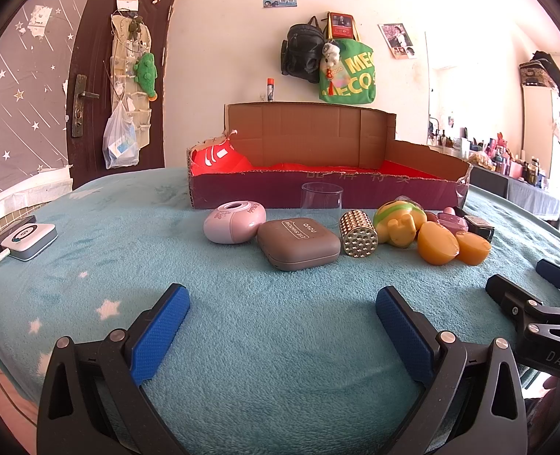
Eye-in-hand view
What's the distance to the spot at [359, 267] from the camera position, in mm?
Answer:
Depth: 139 mm.
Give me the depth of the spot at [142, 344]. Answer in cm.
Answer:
About 6.2 cm.
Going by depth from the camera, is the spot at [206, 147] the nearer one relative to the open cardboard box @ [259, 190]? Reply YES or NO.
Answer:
NO
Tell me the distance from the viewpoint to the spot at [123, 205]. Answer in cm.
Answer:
About 24.5 cm from the camera.
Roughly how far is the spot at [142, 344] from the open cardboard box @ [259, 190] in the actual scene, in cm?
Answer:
About 18.1 cm apart.
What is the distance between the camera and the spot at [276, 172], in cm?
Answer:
Approximately 20.8 cm.
